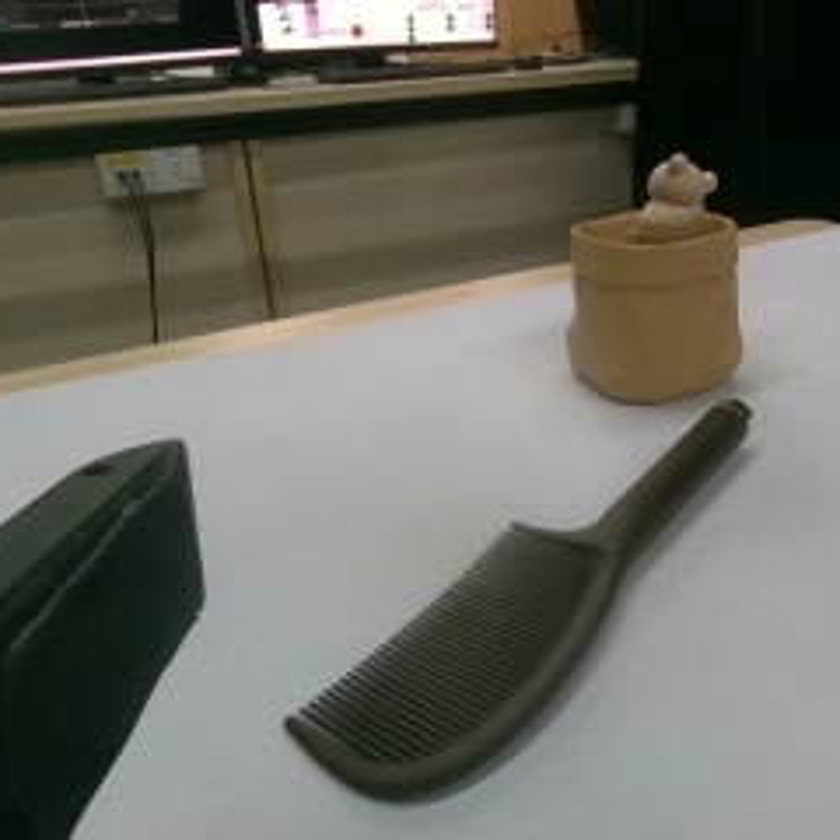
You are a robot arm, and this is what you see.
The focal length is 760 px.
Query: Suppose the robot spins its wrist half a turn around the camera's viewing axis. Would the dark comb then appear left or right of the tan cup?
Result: right
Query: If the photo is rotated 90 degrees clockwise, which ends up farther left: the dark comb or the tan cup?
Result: the dark comb
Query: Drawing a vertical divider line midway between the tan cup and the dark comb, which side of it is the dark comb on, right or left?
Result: left
